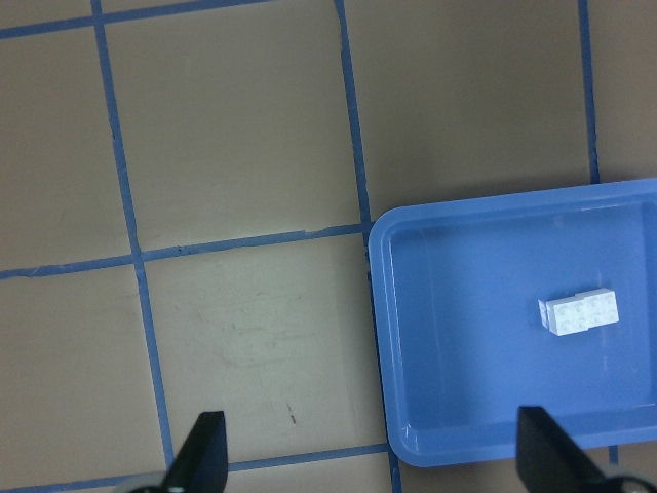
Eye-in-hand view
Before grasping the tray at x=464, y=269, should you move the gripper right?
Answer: yep
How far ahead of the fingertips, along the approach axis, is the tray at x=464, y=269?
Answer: approximately 34.2 centimeters
